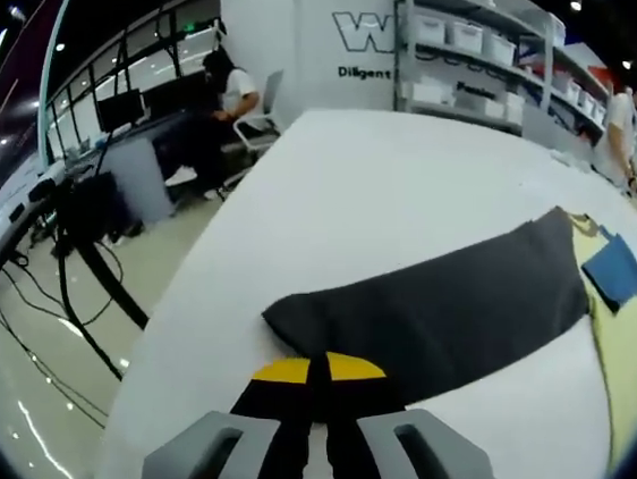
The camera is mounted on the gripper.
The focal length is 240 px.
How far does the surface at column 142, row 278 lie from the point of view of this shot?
Approx. 124.1 cm
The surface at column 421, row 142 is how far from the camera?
Approx. 46.8 cm
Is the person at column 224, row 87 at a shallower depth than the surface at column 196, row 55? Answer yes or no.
Yes
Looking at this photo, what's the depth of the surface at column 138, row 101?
Approx. 160.1 cm
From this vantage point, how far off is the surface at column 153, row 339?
Approx. 14.1 cm
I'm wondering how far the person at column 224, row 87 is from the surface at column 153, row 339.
Approx. 188.5 cm
